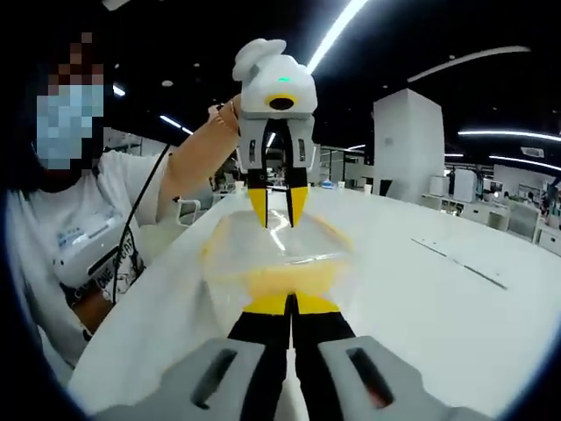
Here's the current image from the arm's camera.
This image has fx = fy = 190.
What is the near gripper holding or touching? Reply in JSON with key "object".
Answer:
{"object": "translucent object with yellow edges"}
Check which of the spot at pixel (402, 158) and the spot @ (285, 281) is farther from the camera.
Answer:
spot at pixel (402, 158)
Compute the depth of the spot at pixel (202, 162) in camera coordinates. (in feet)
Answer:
0.9
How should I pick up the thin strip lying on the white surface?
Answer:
Pinch it gently near its middle, taking care as it lies almost flat.
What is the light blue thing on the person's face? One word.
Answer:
Mask
